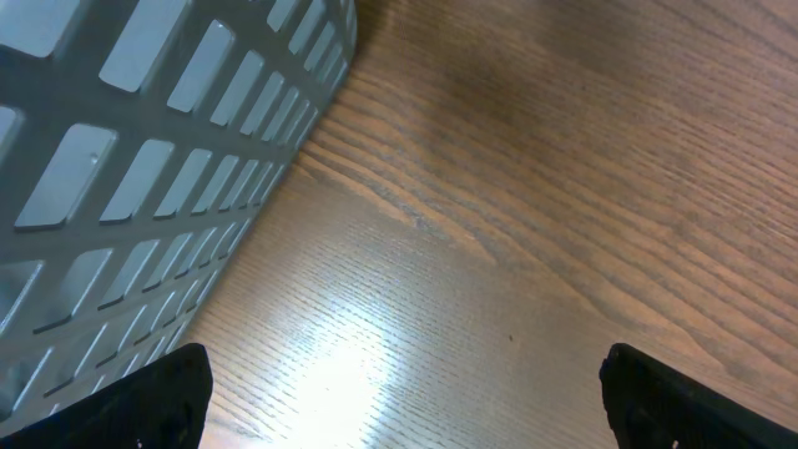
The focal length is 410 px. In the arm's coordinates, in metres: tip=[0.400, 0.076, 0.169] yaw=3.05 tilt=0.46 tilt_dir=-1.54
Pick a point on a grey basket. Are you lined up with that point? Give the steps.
Grey basket: at (167, 92)
Where the gripper would land: (416, 274)
Gap right in the image ≈ -0.060 m
Gap up in the image ≈ 0.068 m
Image right, in the arm's axes = (cos(yaw), sin(yaw)) = (cos(3.05), sin(3.05)) = (-0.996, 0.091)
Image up, in the arm's axes = (-sin(yaw), cos(yaw)) = (-0.091, -0.996)
Move = gap right × image right + gap up × image up = -0.060 × (-0.996, 0.091) + 0.068 × (-0.091, -0.996) = (0.054, -0.073) m
Goal = tip + move = (0.400, 0.076) + (0.054, -0.073) = (0.454, 0.003) m
Distance to move = √(0.054² + (-0.073)²) = 0.091 m
Lined up (within 0.02 m)? 0.091 ≥ 0.02, so no
